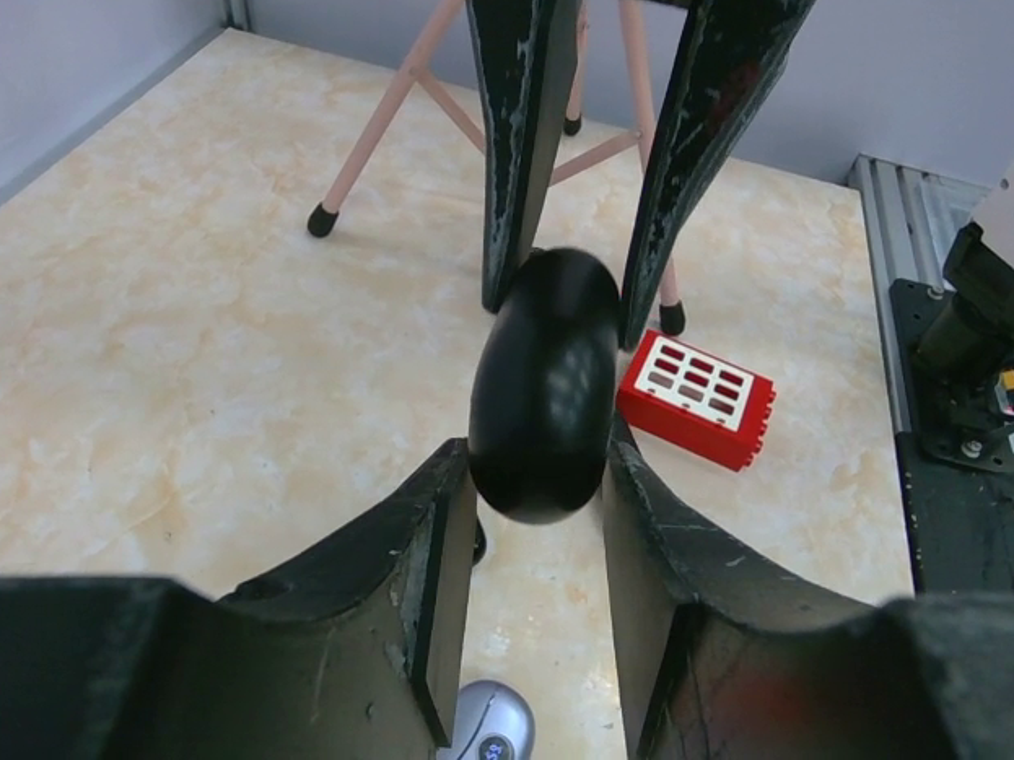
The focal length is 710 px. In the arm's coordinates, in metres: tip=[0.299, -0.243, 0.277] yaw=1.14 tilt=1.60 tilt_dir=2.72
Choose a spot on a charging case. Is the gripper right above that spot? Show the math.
Charging case: pixel (542, 388)
Where the gripper would land: (533, 460)
Gap right in the picture ≈ -0.001 m
Gap up in the picture ≈ -0.006 m (measured in the arm's xy plane; from this camera angle, the point appears above the landing spot)
Picture right, in the arm's axes = (cos(yaw), sin(yaw)) = (cos(1.14), sin(1.14)) = (0.418, 0.909)
Picture up, in the arm's axes = (-sin(yaw), cos(yaw)) = (-0.909, 0.418)
Move = gap right × picture right + gap up × picture up = -0.001 × (0.418, 0.909) + (-0.006) × (-0.909, 0.418) = (0.005, -0.003) m
Target = tip + move = (0.299, -0.243) + (0.005, -0.003) = (0.304, -0.246) m
Length of the move = √(0.005² + (-0.003)²) = 0.006 m
Lined up (within 0.02 m)? 0.006 < 0.02, so yes
